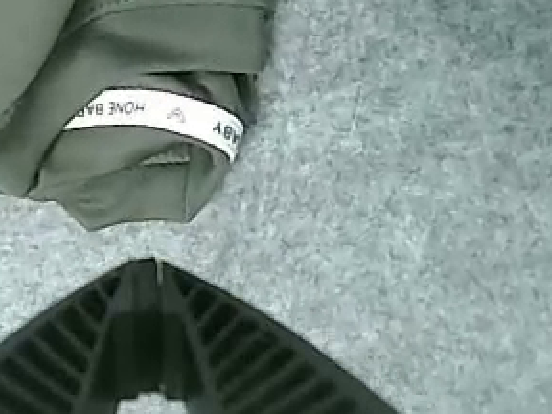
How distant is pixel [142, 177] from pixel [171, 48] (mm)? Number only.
41
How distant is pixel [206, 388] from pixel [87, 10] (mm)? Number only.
144
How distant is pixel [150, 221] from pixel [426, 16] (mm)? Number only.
98
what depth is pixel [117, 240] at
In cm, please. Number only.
25.7
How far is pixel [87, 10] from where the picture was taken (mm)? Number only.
222
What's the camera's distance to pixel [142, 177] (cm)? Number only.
24.8
